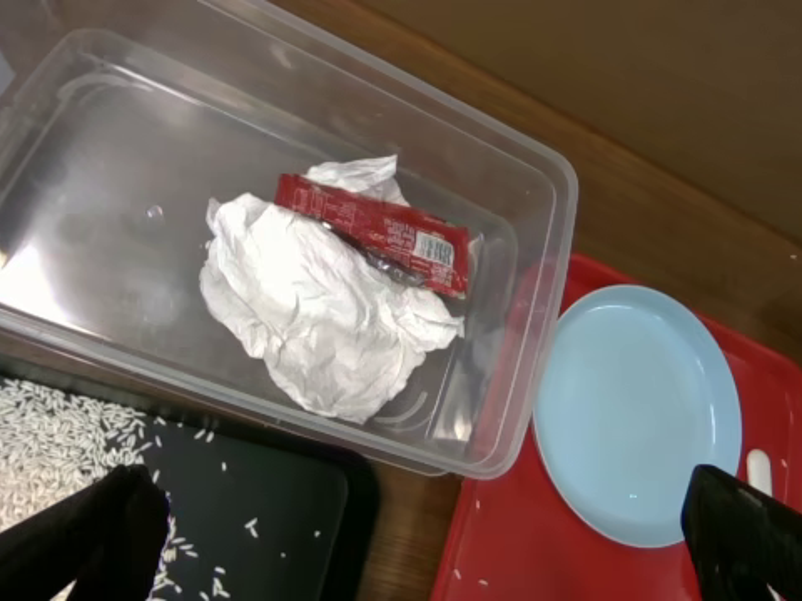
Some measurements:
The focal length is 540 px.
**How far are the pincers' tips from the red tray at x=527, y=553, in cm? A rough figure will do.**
About 30 cm straight-line.

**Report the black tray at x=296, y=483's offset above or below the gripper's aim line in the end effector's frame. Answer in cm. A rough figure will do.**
Go 16 cm down.

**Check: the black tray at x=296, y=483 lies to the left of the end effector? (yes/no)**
yes

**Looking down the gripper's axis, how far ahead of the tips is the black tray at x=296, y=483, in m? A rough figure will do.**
About 0.17 m.

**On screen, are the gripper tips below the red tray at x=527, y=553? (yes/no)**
No.

